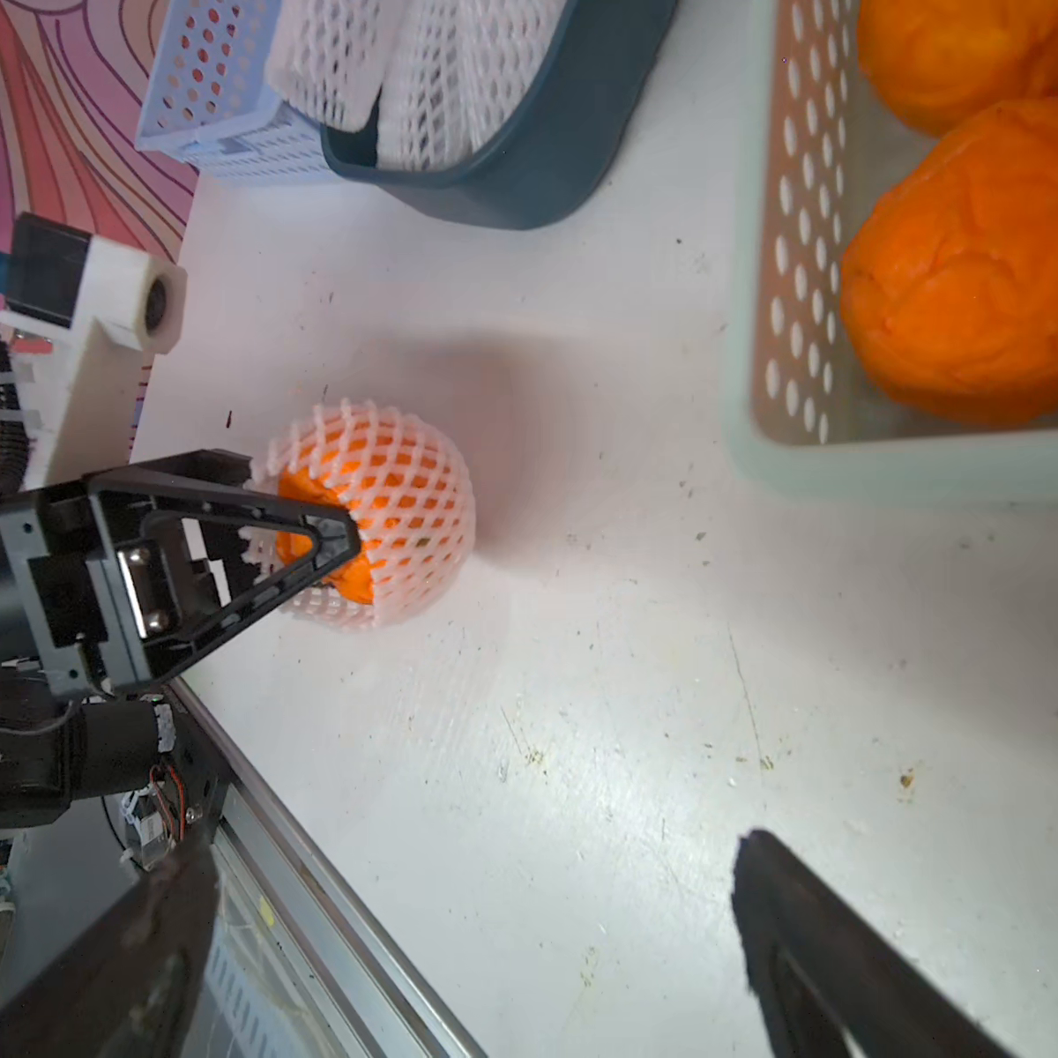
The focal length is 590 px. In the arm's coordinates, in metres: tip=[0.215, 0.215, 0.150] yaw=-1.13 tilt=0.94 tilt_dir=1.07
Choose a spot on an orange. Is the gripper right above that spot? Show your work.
Orange: pixel (303, 488)
Going straight down, the gripper lands at: (745, 774)
Error right in the picture ≈ -0.112 m
Error up in the picture ≈ 0.090 m
Picture right, in the arm's axes = (cos(yaw), sin(yaw)) = (cos(-1.13), sin(-1.13)) = (0.427, -0.904)
Picture up, in the arm's axes = (-sin(yaw), cos(yaw)) = (0.904, 0.427)
Move = error right × picture right + error up × picture up = -0.112 × (0.427, -0.904) + 0.090 × (0.904, 0.427) = (0.034, 0.140) m
Goal = tip + move = (0.215, 0.215) + (0.034, 0.140) = (0.249, 0.355) m
Distance to move = √(0.034² + 0.140²) = 0.144 m
Lined up (within 0.02 m)? 0.144 ≥ 0.02, so no
